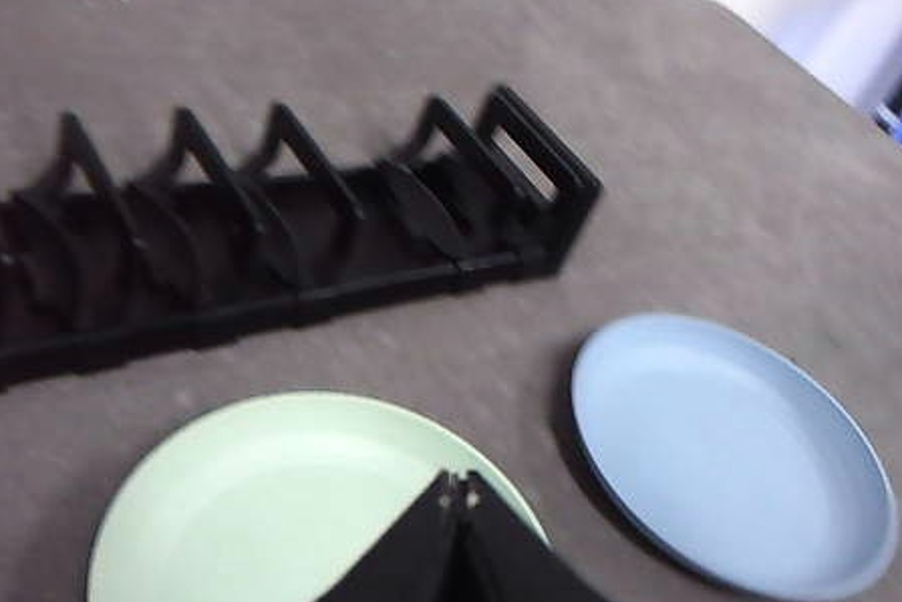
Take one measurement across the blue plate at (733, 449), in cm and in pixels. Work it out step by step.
Real size ≈ 20.2 cm
Opposite edges: (577, 353), (884, 568)
Apparent size = √((884 − 577)² + (568 − 353)²) = 375 px
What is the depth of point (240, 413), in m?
0.423
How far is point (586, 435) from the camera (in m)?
0.504
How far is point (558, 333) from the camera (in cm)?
58.0
